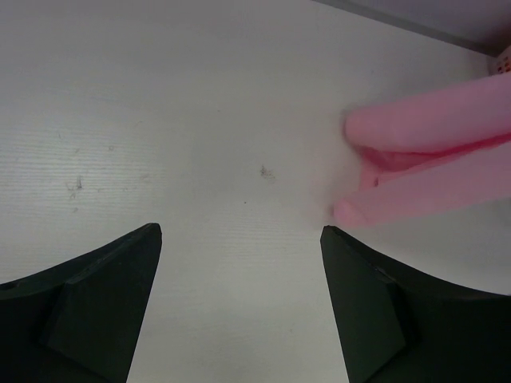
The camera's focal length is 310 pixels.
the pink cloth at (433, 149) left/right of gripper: right
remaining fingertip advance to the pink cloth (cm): 18.4
